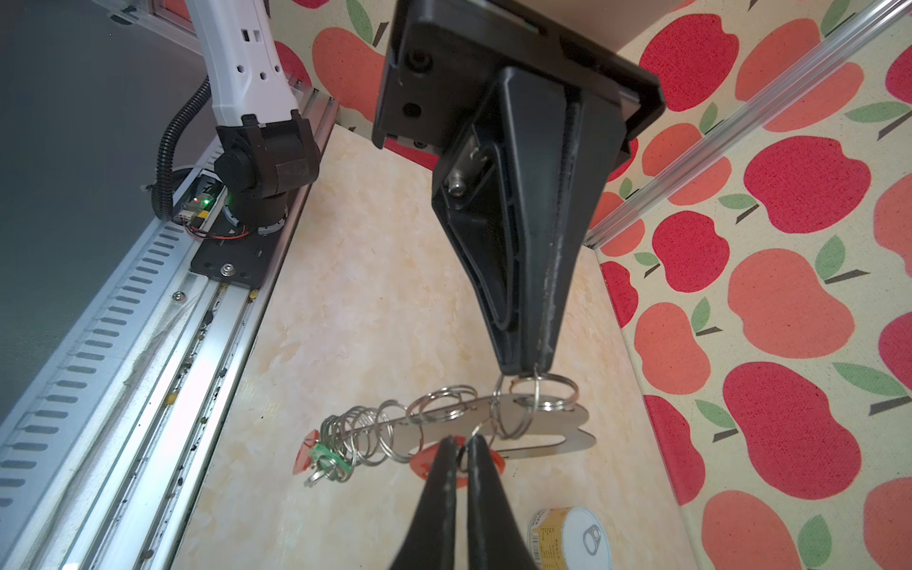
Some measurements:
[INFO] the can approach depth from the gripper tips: 13 cm
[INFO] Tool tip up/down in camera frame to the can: down
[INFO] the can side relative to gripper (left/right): right
